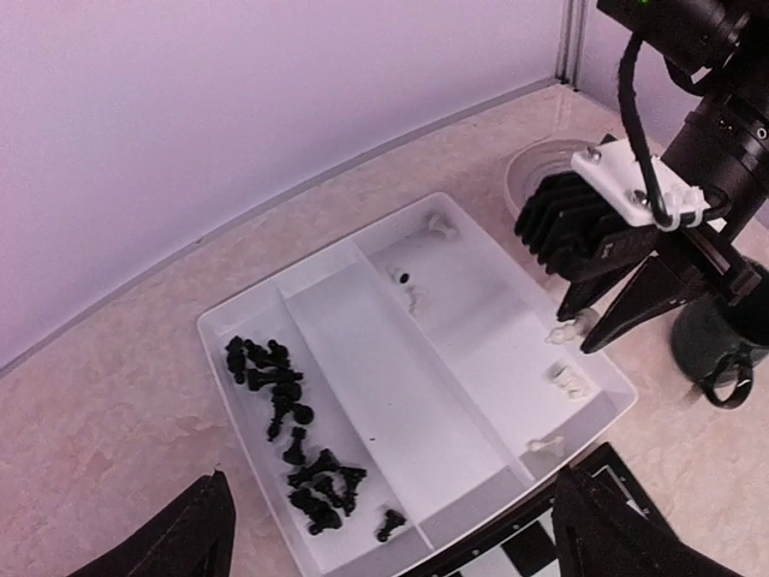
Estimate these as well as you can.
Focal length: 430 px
By how much should the gripper move forward to bring its tips level with the white tray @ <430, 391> (inches)?
7.7 in
By how much should the gripper move forward to bring its tips level with the mug (inches)?
5.6 in
By how much should the gripper move forward to bring its tips level with the black square @ <530, 549> (inches)?
2.8 in
In the end effector frame, what up/down move lines me up with the black square @ <530, 549> (inches)?
6.8 in down
How much do the fingers need to go left or right to get in line with the mug (inches)?
9.8 in right
